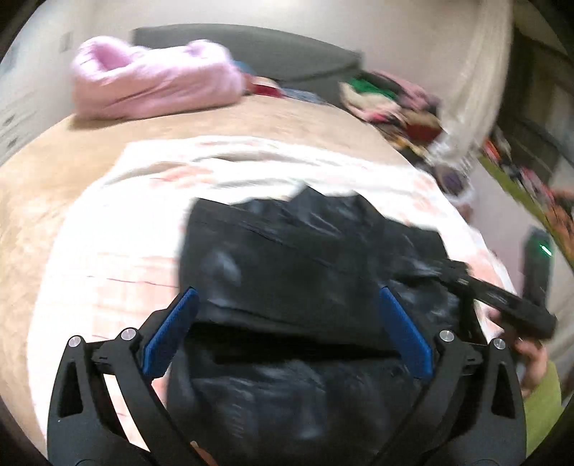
**Give me the range from the camera to the pink garment at column 154, row 82. Give it in metres.**
0.581 metres

**Give me the range from the camera to the white-and-peach sheet at column 108, row 251. Give it in metres.**
0.223 metres

**Give me the range from the camera to the black jacket at column 287, row 258. Give it in metres.**
0.250 metres

**Give me the range from the camera to the point at column 305, row 132. Give it in metres.**
0.802 metres

**Give me the range from the camera to the point at column 154, row 86. Give it in metres.**
0.593 metres

**Give me the range from the camera to the point at column 344, row 200. Give it in metres.**
0.426 metres

**Does the point at column 347, row 313 appear deeper in the image than the point at column 185, row 190? Yes or no?**
No

